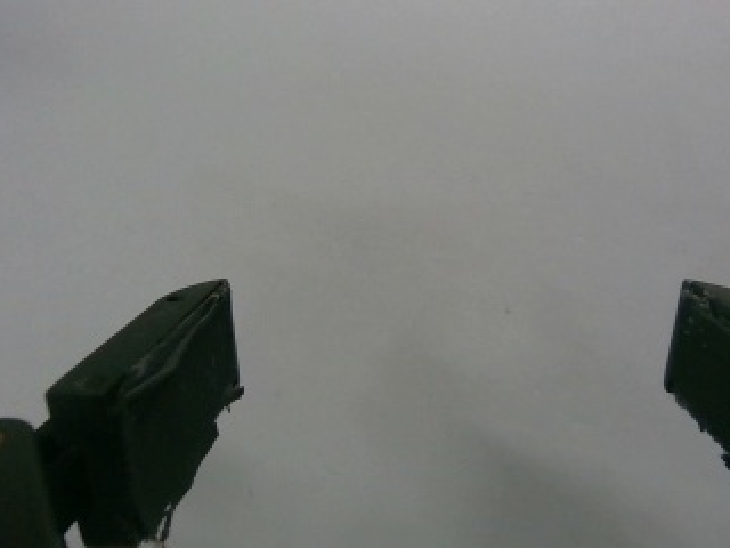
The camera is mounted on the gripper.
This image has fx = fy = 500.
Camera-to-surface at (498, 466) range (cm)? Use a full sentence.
The surface at (498, 466) lies at roughly 12.8 cm from the camera.
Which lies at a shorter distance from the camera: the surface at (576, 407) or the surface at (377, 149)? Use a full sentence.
Looking at the surface at (576, 407) and the surface at (377, 149), the camera sits closer to the surface at (576, 407).
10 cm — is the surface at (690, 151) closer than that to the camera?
no
